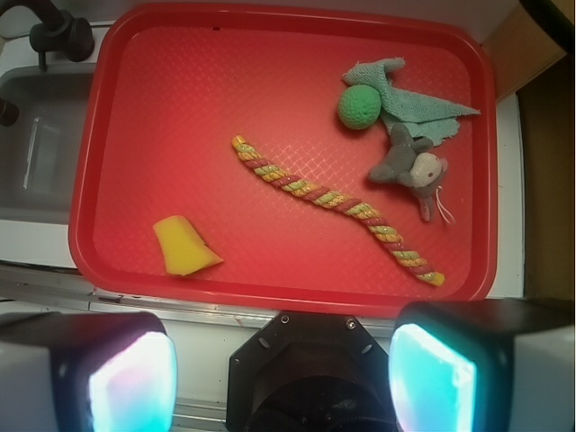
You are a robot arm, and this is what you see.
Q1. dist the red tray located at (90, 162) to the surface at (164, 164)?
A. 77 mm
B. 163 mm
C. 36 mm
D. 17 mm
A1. A.

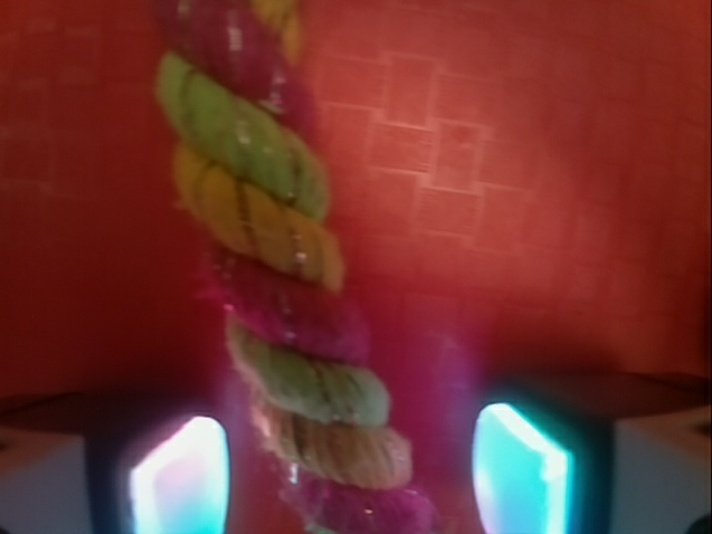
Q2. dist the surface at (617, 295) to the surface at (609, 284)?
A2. 3 mm.

